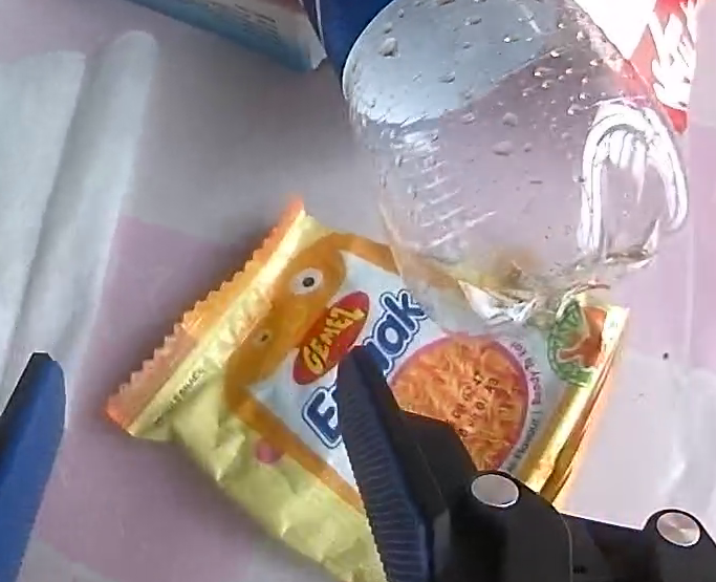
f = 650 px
From the camera, how far is the spot at 274,392?
A) 11 cm
B) 33 cm
C) 19 cm
C
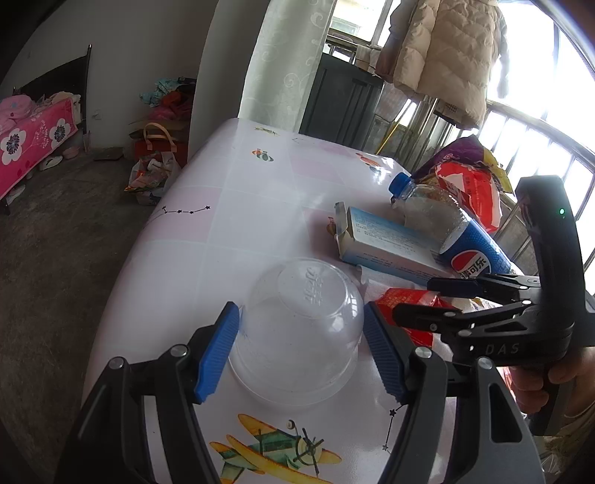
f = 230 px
From the camera, how far is the spot at 429,263?
A) 21 cm
B) 42 cm
A
